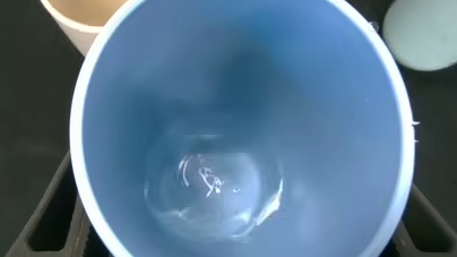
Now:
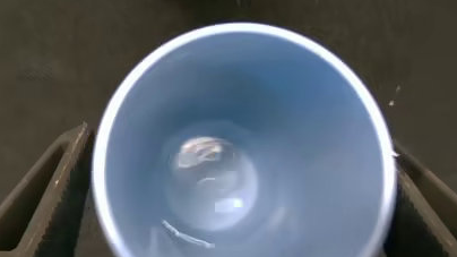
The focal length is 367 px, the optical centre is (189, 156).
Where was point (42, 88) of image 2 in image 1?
[36, 166]
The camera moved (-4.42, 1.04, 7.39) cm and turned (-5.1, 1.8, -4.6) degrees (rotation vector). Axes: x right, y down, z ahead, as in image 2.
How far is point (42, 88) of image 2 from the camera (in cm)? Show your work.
Match in image 1: (36, 166)
Lens distortion: small
Without the rotation = (36, 166) rotated by (5.1, -1.8, 4.6) degrees = (23, 120)
Disparity in y = 120 - 88 = 32 px
Pixels from centre = 120 - 156 = -36 px
Depth = (focal length × move down - pixels from centre × move ahead) / disparity = (367 × 1.04 - (-36) × 7.39) / 32 = (381.68 - (-266.04)) / 32 = 647.72 / 32 = 20.2 cm
